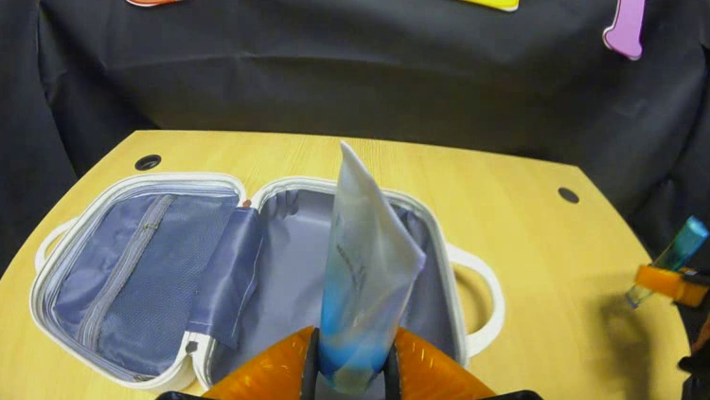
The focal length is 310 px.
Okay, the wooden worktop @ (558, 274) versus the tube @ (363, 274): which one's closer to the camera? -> tube
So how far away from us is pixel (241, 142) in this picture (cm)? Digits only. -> 54.2
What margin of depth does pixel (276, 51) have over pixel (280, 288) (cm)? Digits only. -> 16.7
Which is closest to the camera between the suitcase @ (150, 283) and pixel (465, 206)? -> suitcase @ (150, 283)
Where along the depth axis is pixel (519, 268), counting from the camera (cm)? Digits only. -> 36.1
